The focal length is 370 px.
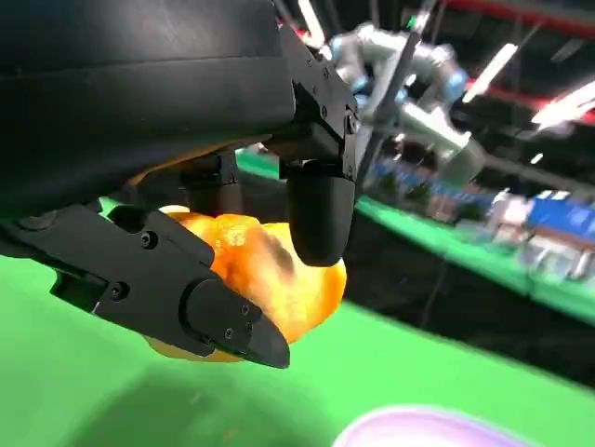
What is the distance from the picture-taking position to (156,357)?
0.224 meters

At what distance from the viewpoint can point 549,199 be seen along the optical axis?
35.04 inches

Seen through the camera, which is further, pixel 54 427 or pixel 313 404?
pixel 313 404

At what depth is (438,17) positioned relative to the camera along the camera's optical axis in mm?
4509

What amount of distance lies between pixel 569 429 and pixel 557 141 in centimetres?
625.2

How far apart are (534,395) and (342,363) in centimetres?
21.6

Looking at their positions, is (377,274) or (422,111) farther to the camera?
(422,111)

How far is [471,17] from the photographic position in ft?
14.451

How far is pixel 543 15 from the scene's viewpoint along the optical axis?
3.828 meters

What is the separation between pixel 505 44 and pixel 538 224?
16.253 feet

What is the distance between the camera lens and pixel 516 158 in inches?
214.71

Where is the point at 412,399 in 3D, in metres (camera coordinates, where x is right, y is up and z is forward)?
(0.084, -0.133, 0.277)

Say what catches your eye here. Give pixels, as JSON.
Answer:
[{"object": "roll", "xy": [271, 271]}]

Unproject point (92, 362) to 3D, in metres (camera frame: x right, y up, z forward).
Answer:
(-0.116, -0.077, 0.201)

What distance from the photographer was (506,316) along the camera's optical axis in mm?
763

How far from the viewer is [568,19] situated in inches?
147.31

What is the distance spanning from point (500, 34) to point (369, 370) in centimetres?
553.6

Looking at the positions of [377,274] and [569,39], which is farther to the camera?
[569,39]
